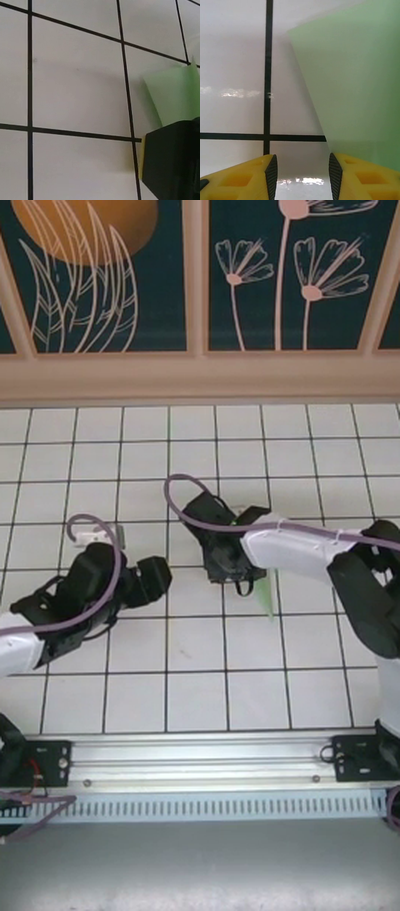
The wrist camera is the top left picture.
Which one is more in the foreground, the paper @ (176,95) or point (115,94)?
Point (115,94)
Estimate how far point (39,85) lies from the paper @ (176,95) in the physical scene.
About 6.4 in
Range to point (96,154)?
About 9.1 in
